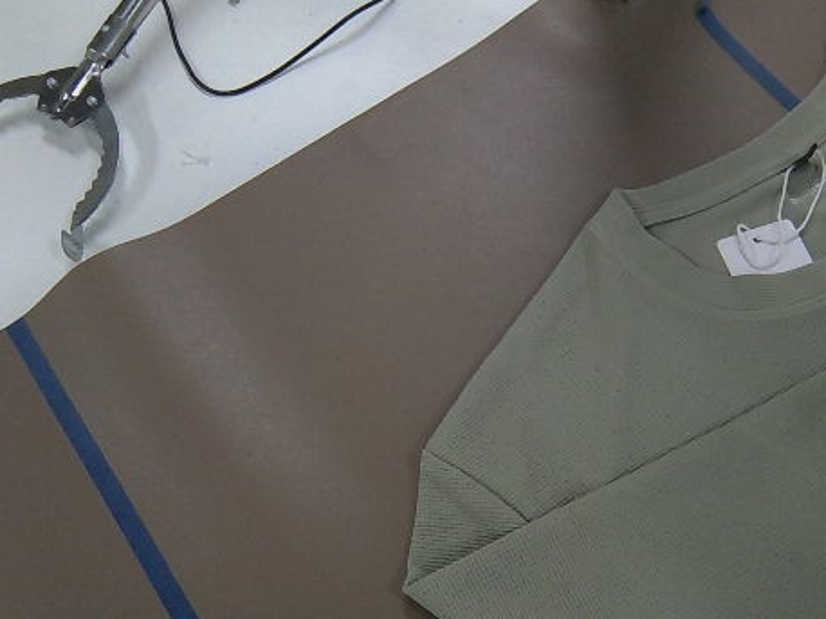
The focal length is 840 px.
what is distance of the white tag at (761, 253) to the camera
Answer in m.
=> Roughly 0.419 metres
